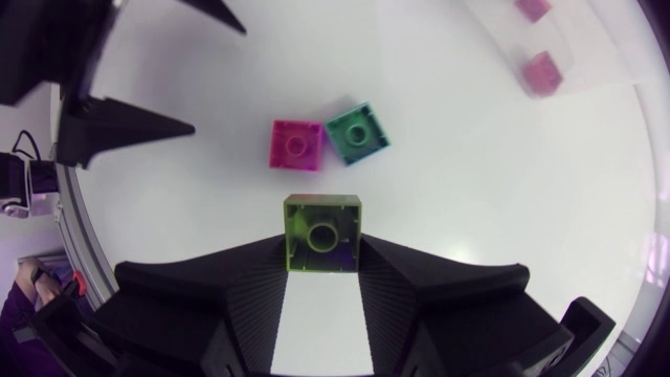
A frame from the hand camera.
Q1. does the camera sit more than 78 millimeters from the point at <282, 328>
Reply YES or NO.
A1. YES.

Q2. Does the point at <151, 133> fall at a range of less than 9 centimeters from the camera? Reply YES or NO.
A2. NO.

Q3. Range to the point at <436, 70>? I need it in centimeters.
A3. 15.7 centimeters from the camera.

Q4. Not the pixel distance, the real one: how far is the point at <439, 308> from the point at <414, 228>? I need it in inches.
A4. That's roughly 5.0 inches.

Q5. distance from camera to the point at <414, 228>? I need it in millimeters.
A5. I'd estimate 160 millimeters.

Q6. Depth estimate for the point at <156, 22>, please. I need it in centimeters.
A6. About 19.2 centimeters from the camera.

